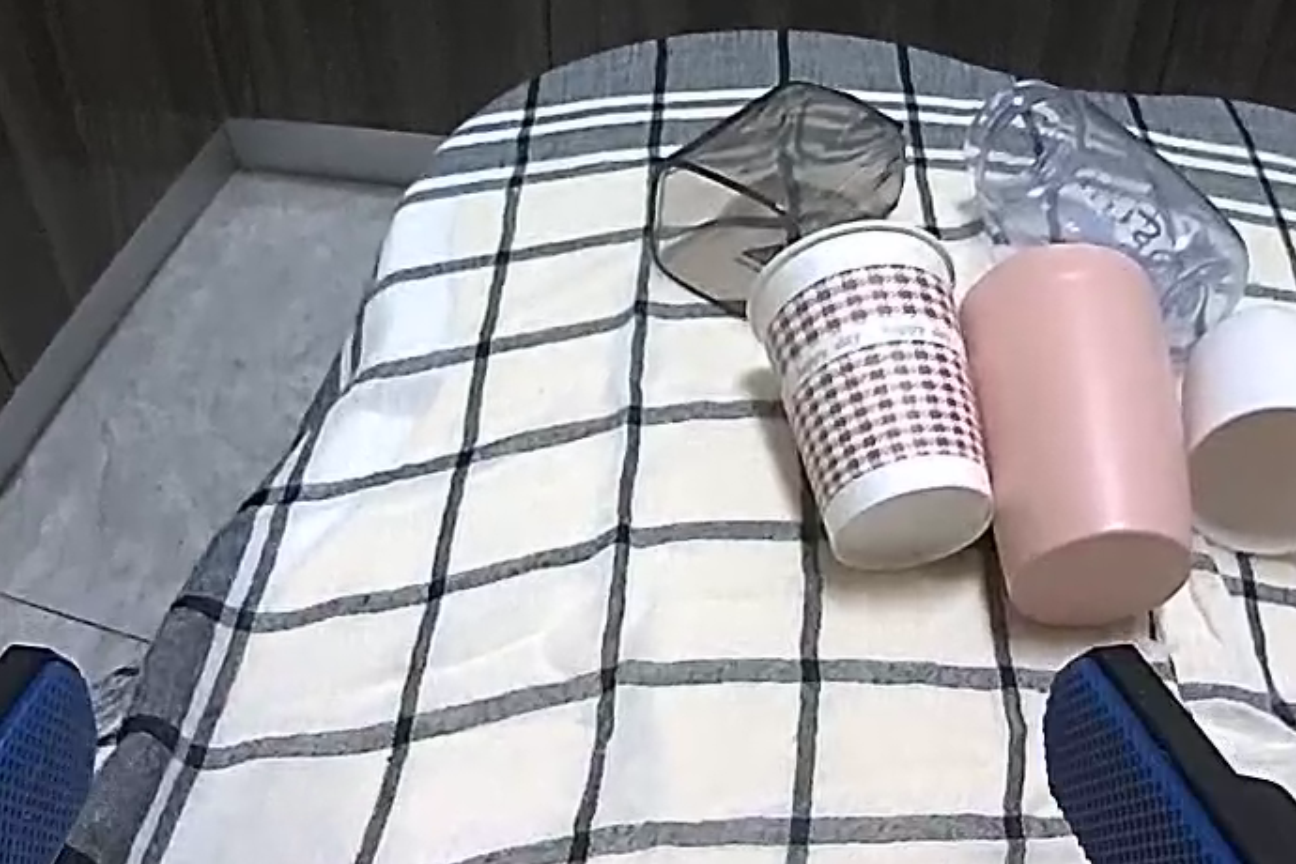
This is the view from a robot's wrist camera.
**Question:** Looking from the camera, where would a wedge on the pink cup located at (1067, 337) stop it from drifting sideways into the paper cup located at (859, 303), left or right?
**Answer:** left

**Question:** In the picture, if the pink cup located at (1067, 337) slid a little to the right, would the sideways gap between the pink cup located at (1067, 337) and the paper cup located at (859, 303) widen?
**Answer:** yes

